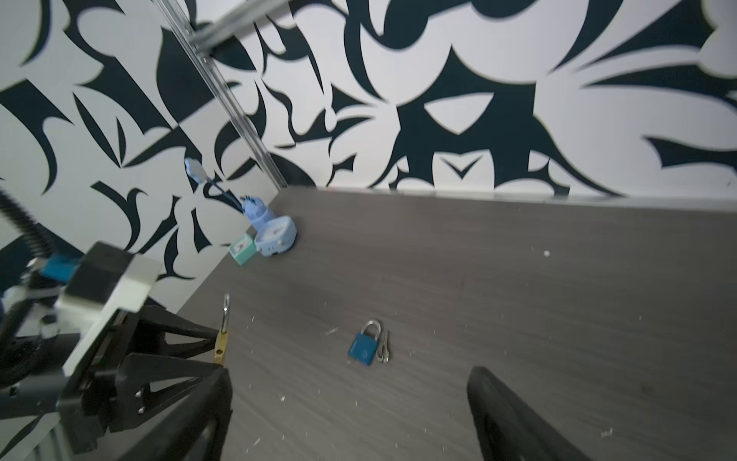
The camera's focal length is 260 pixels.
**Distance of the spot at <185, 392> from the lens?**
0.243 meters

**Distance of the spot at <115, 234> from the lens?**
0.582 meters

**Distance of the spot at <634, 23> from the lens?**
0.306 meters

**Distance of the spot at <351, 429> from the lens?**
0.338 meters

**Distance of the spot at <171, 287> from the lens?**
0.684 meters

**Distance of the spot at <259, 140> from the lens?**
0.813 meters

